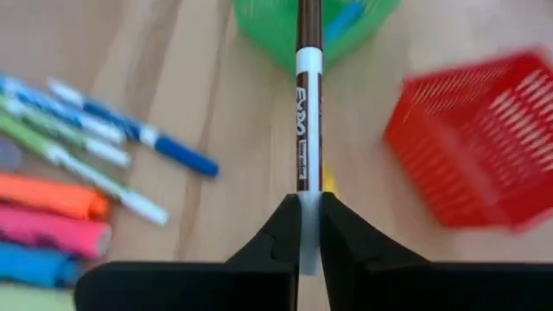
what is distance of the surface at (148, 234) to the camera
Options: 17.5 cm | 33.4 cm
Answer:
17.5 cm
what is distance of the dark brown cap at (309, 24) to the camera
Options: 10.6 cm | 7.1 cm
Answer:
10.6 cm
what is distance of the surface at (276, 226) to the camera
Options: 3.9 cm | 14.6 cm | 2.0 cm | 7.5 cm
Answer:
7.5 cm
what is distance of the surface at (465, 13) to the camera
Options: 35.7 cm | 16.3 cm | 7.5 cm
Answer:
35.7 cm
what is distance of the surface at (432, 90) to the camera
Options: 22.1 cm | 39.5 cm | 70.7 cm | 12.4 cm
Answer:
22.1 cm
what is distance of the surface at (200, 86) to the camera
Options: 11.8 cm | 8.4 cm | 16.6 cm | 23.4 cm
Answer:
23.4 cm
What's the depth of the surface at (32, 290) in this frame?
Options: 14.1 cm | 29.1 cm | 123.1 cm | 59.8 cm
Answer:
14.1 cm
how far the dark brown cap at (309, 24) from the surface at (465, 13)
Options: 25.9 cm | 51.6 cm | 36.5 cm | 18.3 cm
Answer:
36.5 cm
